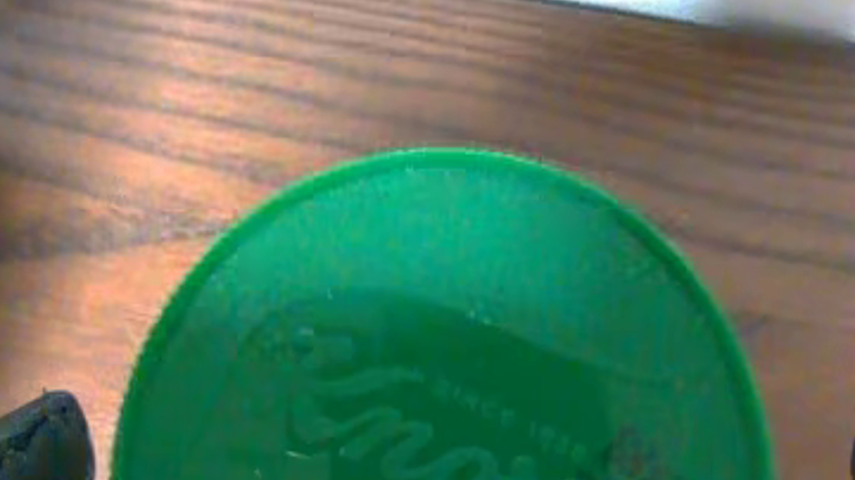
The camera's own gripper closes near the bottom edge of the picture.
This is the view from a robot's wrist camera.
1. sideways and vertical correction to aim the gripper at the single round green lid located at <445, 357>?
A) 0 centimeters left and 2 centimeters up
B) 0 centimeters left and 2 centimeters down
A
